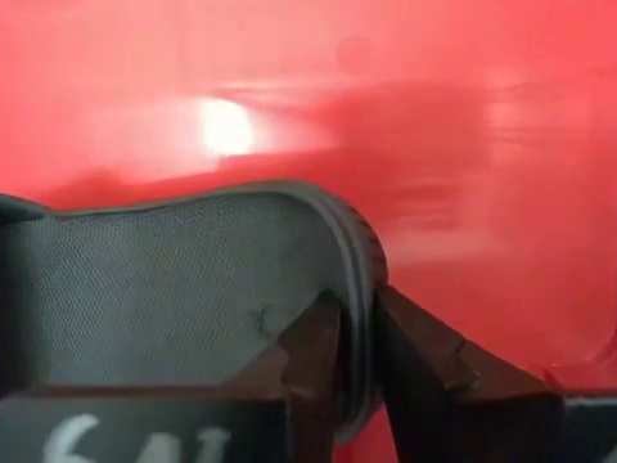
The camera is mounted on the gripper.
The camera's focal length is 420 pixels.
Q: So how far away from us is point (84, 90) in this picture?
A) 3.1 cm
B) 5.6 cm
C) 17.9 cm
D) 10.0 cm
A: C
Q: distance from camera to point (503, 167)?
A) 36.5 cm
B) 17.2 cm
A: B
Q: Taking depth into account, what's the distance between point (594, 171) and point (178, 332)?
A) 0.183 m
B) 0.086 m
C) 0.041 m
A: A
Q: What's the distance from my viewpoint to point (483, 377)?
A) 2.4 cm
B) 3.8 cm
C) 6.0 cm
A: C
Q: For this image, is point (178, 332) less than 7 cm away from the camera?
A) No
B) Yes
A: A
